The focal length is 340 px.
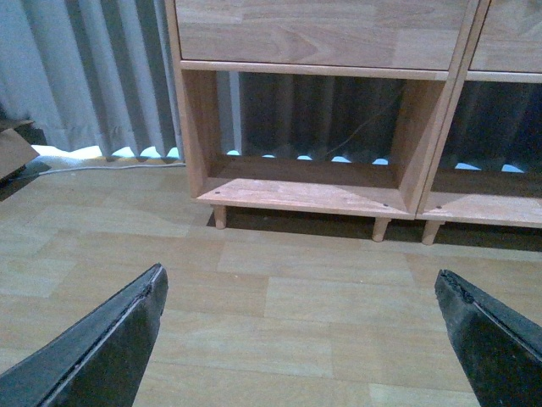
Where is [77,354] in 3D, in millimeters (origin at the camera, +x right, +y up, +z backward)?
(-37, -28, -65)

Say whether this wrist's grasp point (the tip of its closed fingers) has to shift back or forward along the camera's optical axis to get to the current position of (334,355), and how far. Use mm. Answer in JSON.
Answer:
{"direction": "forward", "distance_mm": 558}

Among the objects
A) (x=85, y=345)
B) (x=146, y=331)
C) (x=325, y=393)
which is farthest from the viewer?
(x=325, y=393)

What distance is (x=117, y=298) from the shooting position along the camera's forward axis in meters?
0.08

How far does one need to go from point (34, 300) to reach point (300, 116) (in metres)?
0.83

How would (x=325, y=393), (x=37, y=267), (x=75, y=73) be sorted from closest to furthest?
(x=325, y=393), (x=37, y=267), (x=75, y=73)

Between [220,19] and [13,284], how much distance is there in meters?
0.76

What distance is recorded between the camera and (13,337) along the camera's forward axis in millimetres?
676

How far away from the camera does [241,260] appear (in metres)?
0.88

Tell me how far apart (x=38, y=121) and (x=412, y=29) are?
4.000ft

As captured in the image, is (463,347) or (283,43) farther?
(283,43)

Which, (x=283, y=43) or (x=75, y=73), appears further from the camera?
(x=75, y=73)

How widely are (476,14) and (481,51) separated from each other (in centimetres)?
6.7

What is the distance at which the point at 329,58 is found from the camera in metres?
0.68

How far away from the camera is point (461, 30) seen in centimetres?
63.0

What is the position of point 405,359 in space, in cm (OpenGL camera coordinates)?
(26.2, -29.5, -65.4)

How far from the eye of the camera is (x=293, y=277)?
0.83 meters

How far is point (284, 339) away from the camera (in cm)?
68.6

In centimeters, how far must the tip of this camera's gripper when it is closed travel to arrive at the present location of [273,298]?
70.0

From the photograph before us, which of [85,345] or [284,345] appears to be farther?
[284,345]

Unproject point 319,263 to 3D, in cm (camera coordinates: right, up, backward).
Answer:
(12.7, -14.2, -87.6)

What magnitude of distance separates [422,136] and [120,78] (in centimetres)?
88.0

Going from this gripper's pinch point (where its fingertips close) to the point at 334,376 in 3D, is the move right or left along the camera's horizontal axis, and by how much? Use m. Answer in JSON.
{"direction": "right", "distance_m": 0.111}

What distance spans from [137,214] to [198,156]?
11.16 inches

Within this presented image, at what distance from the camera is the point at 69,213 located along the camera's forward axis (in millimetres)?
1022

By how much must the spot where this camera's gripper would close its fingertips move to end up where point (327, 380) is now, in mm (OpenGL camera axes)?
(95, -296, -518)

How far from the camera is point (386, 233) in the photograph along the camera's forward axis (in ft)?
3.25
